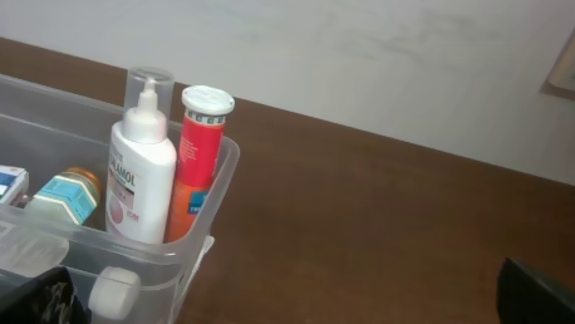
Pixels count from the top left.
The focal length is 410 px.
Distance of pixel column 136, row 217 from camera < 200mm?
no
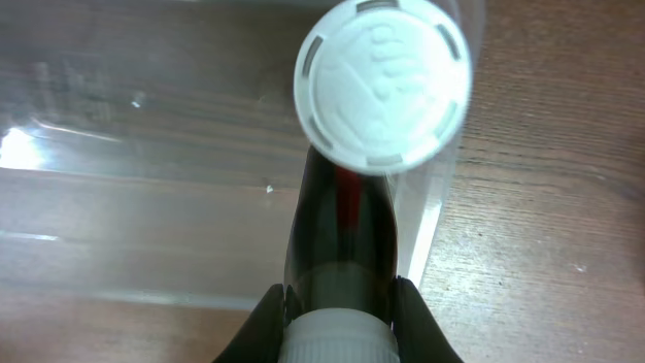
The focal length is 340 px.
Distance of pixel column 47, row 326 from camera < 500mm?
yes
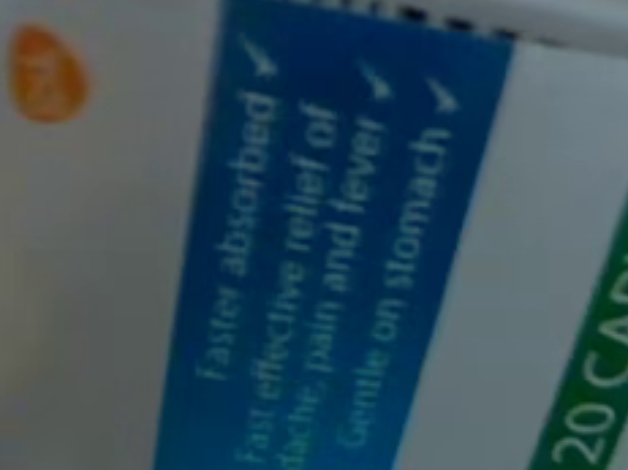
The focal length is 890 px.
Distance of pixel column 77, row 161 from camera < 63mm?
yes
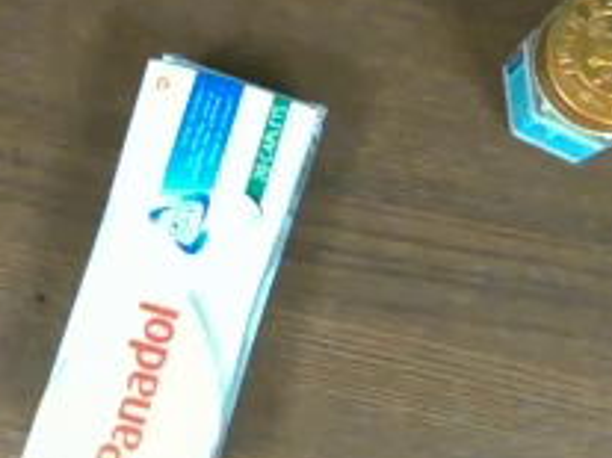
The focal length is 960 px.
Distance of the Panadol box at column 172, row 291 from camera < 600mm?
yes
